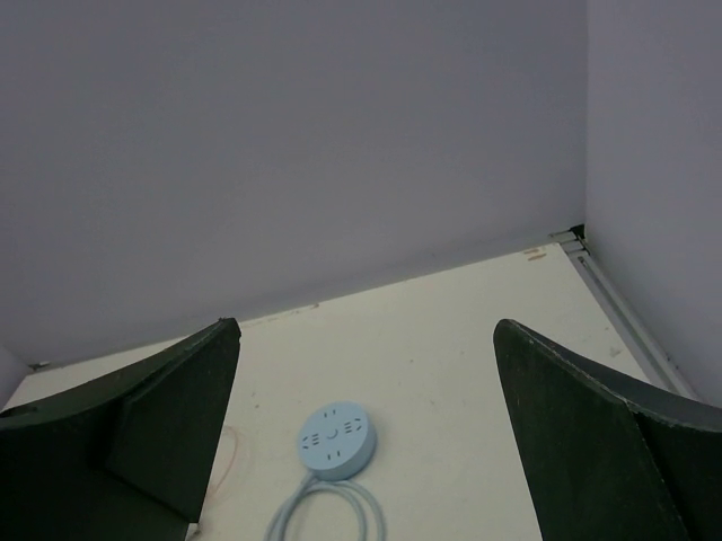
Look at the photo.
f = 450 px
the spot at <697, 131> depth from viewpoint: 43.9 centimeters
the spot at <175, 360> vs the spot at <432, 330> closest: the spot at <175, 360>
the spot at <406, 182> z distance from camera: 72.6 centimeters
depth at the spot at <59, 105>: 62.1 centimeters
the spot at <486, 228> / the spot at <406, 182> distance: 17.6 centimeters
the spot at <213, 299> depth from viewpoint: 86.1 centimeters
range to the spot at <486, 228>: 79.2 centimeters
